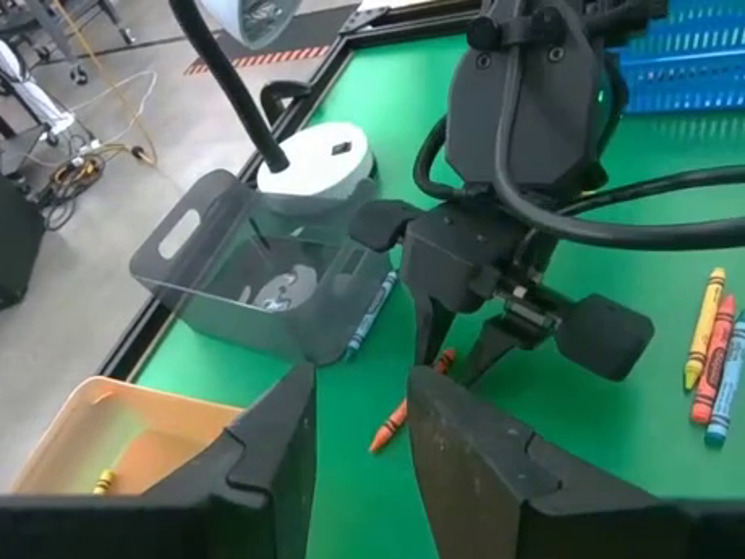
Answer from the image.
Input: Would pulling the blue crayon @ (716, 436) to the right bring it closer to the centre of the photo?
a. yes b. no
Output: b. no
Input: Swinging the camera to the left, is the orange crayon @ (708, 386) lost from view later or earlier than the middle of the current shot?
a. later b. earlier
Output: b. earlier
